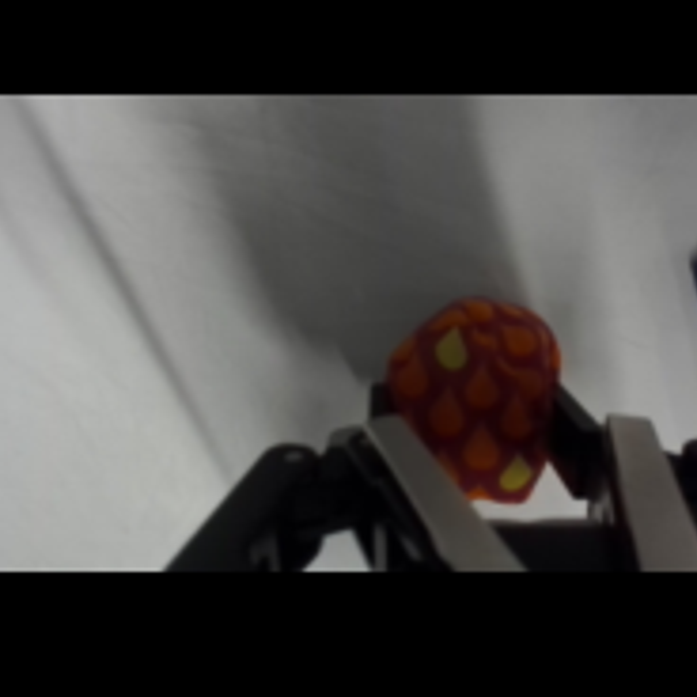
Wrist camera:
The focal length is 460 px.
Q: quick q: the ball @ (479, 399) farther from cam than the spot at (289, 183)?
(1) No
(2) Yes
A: 1
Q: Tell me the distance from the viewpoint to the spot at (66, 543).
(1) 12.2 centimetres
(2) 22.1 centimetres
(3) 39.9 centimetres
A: 2
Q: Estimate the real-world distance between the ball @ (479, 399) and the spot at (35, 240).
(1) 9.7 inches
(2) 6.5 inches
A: 2
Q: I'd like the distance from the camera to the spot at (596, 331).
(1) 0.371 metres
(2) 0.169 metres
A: 2
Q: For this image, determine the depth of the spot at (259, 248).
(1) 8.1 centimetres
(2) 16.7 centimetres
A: 2
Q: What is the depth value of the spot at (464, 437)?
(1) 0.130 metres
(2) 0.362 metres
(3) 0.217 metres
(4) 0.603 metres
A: 1
